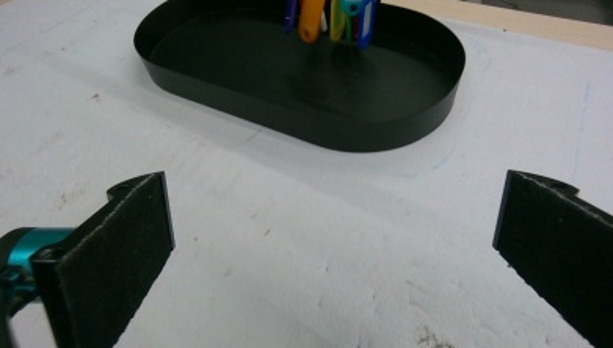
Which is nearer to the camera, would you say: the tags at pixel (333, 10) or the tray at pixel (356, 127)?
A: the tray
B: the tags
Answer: A: the tray
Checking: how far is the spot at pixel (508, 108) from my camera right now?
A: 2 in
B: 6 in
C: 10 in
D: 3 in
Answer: C: 10 in
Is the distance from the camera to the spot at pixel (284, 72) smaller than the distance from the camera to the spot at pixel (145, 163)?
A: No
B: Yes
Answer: A: No
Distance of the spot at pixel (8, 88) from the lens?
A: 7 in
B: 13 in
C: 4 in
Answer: B: 13 in
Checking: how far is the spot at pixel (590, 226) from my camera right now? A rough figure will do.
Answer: 3 in
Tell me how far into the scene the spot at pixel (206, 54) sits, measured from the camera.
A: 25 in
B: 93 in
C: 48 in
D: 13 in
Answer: D: 13 in
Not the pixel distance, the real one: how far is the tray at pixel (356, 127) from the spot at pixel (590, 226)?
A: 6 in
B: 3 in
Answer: A: 6 in
